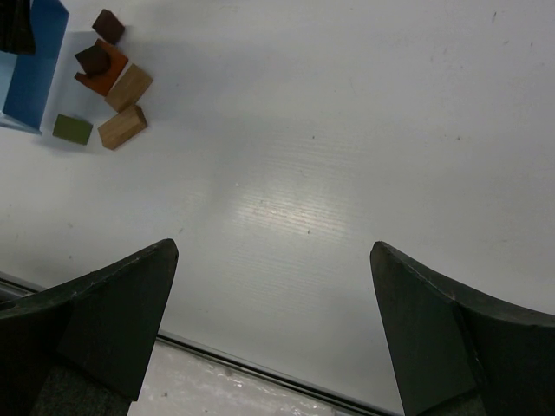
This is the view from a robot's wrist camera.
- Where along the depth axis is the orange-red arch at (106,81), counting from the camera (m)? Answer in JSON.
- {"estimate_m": 0.432}
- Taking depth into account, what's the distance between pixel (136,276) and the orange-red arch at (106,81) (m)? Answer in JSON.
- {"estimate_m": 0.411}
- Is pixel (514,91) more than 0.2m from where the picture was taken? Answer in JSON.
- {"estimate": true}
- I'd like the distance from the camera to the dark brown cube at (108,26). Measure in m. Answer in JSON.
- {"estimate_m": 0.429}
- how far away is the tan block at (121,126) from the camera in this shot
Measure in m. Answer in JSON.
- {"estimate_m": 0.409}
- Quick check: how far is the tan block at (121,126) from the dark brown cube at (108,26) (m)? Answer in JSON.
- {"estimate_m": 0.138}
